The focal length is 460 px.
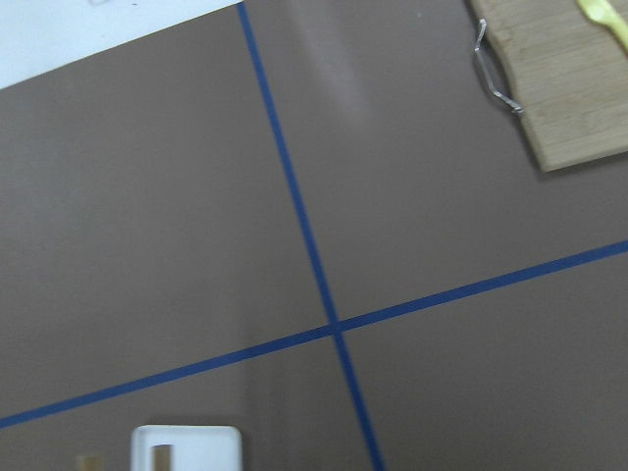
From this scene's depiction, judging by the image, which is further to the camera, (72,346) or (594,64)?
(72,346)

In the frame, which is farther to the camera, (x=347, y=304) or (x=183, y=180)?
(x=183, y=180)

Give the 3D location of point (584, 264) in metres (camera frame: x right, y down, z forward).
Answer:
(0.246, 0.024, 0.416)

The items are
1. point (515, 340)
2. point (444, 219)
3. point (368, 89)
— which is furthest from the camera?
point (368, 89)

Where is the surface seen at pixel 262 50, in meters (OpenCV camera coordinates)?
(-0.062, -0.222, 0.540)

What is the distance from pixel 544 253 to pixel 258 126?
32.7 centimetres

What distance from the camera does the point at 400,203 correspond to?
46.6 cm

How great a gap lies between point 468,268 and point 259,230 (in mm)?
219

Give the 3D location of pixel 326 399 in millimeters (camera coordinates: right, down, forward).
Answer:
(11, 157, 444)

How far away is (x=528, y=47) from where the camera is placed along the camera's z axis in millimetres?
465

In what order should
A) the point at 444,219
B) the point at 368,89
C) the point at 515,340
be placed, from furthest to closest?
the point at 368,89 → the point at 444,219 → the point at 515,340

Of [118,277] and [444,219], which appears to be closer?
[444,219]

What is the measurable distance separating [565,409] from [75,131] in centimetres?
62.4

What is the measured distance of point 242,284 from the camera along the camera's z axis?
1.600 ft

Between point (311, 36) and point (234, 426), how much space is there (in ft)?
1.43

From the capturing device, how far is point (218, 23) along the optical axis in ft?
1.85

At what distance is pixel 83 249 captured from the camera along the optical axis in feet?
1.78

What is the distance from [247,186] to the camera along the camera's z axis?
1.672 ft

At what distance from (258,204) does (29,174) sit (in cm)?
31.8

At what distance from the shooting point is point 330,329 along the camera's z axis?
1.498 ft

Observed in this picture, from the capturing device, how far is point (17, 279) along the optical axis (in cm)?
55.7

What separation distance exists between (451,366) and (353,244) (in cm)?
14.9

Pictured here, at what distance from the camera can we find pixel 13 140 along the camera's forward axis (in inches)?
23.72
